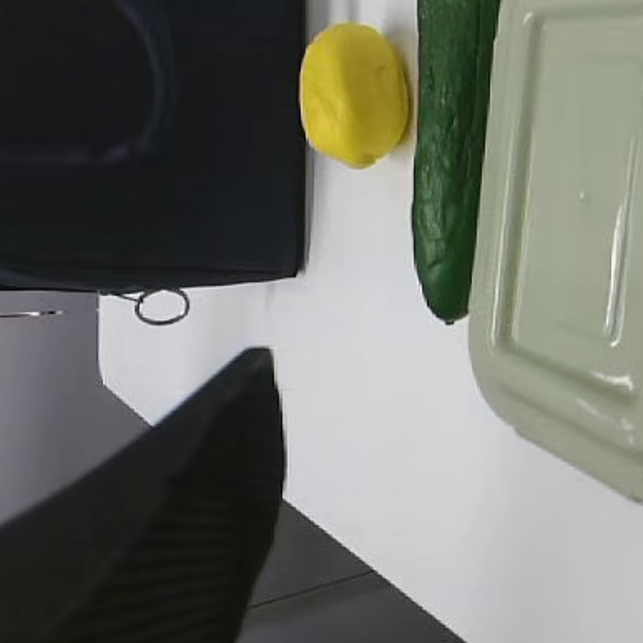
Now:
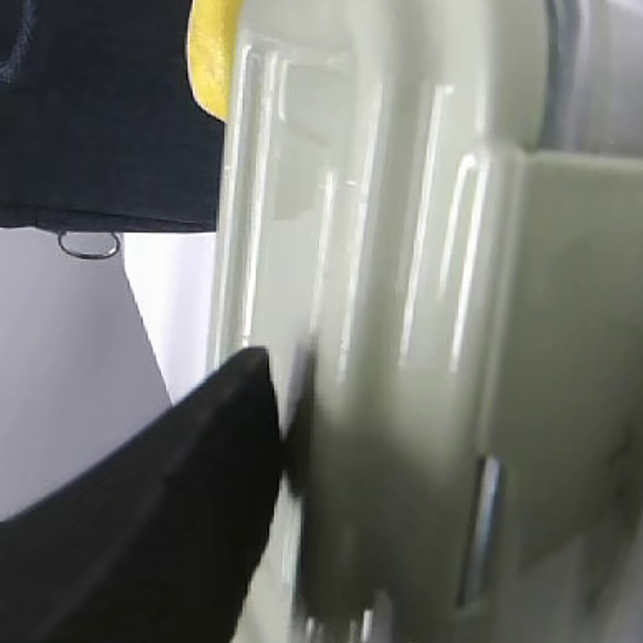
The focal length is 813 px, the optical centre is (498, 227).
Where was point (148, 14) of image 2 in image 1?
[240, 96]
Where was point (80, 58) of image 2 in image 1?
[191, 135]
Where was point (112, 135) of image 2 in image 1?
[214, 198]
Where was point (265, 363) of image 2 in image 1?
on the gripper
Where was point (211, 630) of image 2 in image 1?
on the gripper
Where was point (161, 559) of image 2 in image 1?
on the gripper
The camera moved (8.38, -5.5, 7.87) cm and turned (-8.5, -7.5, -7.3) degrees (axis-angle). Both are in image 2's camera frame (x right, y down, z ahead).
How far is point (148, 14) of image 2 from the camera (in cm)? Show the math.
Same point in image 1: (240, 96)
Lens distortion: small
Without the rotation = (240, 96) rotated by (8.5, 7.5, 7.3) degrees = (372, -51)
Parallax in x = 372 - 148 = 224 px
Pixels from centre = 372 - 498 = -126 px
Depth = (focal length * move right - pixels from centre * move ahead) / parallax = (813 * 8.38 - (-126) * 7.87) / 224 = (6812.94 - (-991.62)) / 224 = 7804.56 / 224 = 34.8 cm
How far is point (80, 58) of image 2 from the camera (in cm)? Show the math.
Same point in image 1: (191, 135)
Lens distortion: small
Without the rotation = (191, 135) rotated by (8.5, 7.5, 7.3) degrees = (321, -16)
Parallax in x = 321 - 80 = 241 px
Pixels from centre = 321 - 498 = -177 px
Depth = (focal length * move right - pixels from centre * move ahead) / parallax = (813 * 8.38 - (-177) * 7.87) / 241 = (6812.94 - (-1392.99)) / 241 = 8205.93 / 241 = 34.0 cm
